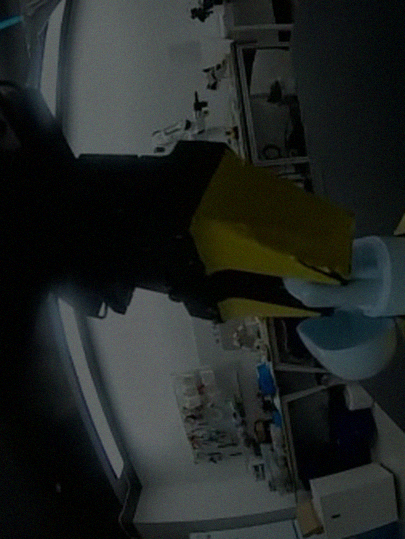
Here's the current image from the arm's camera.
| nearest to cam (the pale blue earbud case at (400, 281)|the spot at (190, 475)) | The pale blue earbud case at (400, 281) |
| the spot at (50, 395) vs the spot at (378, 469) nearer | The spot at (378, 469) |
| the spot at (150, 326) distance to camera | 3.21 m |
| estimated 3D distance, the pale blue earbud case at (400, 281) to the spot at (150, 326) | 3.23 m |
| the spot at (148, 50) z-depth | 2.86 m |
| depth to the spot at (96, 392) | 3.27 m |
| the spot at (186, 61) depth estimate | 2.70 m |
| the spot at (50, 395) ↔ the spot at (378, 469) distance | 3.00 m |
